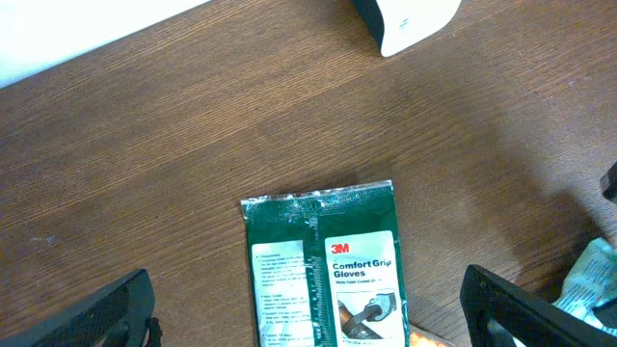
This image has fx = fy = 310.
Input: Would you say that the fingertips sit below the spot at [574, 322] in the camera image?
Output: No.
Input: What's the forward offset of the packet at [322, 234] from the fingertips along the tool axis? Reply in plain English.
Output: The approach depth from the fingertips to the packet at [322, 234] is about 16.0 cm.
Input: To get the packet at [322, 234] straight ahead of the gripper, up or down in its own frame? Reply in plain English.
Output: To aim directly at the packet at [322, 234], the end effector must shift, in its own frame, down.
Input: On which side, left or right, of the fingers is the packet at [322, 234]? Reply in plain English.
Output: Aligning the TCP with the packet at [322, 234] requires a shift to the right.
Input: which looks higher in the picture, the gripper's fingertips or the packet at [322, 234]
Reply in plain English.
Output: The packet at [322, 234] is higher in the picture.
